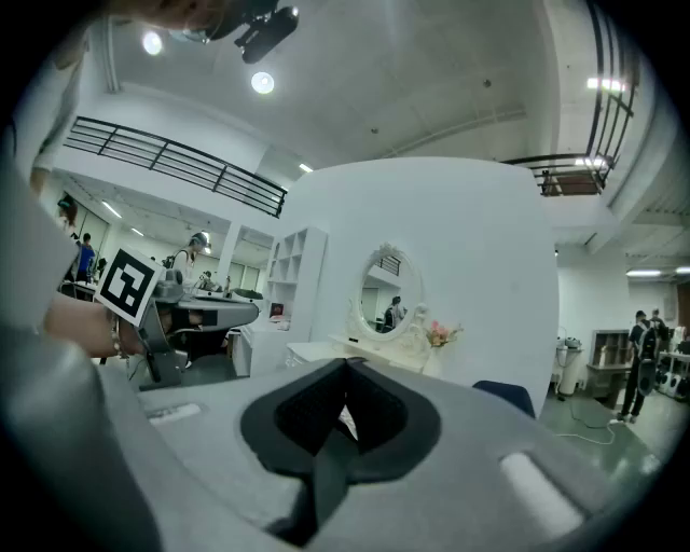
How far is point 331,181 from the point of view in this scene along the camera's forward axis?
2.210m

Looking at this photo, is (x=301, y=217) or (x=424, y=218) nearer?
(x=424, y=218)

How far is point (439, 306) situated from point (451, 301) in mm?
75

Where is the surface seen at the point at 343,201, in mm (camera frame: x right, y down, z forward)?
(-32, -880, 1844)

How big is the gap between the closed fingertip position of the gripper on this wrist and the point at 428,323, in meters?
0.946

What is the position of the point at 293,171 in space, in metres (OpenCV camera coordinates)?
(-1.715, -3.376, 4.694)

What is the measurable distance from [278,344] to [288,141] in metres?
5.586

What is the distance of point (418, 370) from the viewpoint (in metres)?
0.725

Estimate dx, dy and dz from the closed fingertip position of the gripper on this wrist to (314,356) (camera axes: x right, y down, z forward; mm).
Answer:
(-199, 476, 873)

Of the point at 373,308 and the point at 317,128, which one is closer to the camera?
the point at 373,308

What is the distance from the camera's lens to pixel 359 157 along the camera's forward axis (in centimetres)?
456.4

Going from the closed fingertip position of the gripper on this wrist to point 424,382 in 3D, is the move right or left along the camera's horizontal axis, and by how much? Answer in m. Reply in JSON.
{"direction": "right", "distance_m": 0.048}

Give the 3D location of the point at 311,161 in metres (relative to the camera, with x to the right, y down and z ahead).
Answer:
(-1.190, -3.863, 4.819)

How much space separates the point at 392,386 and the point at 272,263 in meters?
2.559

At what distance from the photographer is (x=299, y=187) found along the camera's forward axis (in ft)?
10.684

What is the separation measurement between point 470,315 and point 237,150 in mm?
5573

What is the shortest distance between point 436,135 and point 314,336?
542.3 cm

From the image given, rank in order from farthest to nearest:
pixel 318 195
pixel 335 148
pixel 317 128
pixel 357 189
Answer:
pixel 335 148 → pixel 317 128 → pixel 318 195 → pixel 357 189

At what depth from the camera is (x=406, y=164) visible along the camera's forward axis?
1284 millimetres

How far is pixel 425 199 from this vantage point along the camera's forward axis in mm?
1078

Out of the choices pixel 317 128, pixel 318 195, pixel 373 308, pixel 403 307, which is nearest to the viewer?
pixel 403 307

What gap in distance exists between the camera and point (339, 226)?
175.5 cm

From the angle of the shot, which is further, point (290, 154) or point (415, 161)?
point (290, 154)

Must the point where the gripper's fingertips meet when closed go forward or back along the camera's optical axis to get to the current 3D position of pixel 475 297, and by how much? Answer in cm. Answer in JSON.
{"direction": "forward", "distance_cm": 62.5}

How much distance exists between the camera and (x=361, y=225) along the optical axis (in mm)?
1495

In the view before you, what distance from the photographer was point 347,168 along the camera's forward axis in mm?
2001

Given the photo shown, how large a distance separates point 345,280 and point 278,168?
16.276ft
